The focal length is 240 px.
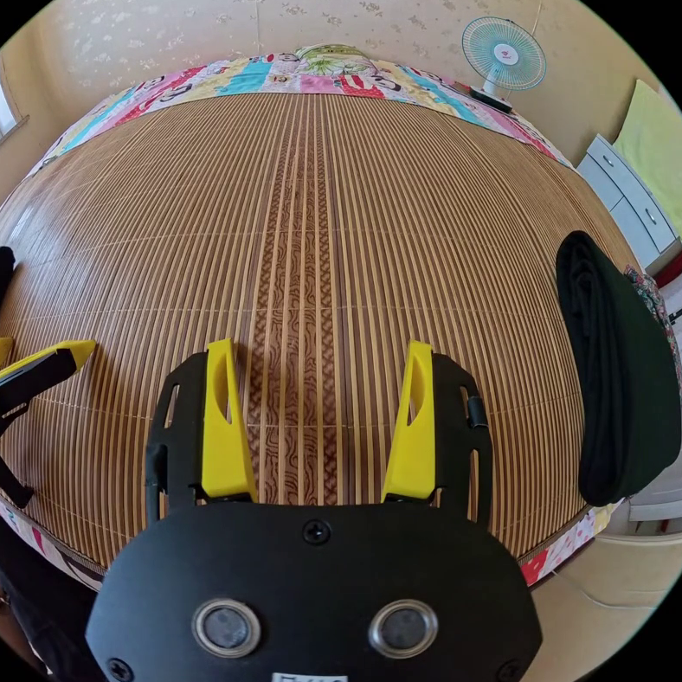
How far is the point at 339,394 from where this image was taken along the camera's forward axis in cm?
12.9

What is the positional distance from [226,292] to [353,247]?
0.095 metres

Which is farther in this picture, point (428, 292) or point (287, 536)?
point (428, 292)

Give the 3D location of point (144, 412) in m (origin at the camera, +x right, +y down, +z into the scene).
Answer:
(-0.116, 0.043, 0.111)

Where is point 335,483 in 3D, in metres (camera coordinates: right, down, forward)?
(-0.002, 0.073, 0.112)

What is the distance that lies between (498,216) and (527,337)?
0.146m

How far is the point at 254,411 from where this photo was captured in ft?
0.394

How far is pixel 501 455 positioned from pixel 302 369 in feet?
0.451

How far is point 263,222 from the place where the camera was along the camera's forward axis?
0.172 m

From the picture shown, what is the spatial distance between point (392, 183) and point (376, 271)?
0.395ft

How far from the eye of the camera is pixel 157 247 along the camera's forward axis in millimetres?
155

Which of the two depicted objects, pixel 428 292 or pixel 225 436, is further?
pixel 428 292

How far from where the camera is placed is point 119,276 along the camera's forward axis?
141 mm

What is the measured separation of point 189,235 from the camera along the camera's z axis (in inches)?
6.39

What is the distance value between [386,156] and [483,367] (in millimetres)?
251

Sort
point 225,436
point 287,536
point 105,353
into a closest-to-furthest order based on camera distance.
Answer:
1. point 287,536
2. point 225,436
3. point 105,353

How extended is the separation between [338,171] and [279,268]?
138 mm

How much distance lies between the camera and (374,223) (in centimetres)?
18.3

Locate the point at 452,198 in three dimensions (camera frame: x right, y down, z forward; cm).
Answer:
(11.9, -14.7, 21.6)

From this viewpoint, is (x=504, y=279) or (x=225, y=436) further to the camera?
(x=504, y=279)

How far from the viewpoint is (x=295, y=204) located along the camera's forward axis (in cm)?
18.3

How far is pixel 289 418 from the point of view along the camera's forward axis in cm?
12.1

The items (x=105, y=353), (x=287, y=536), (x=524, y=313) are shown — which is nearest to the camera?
(x=287, y=536)
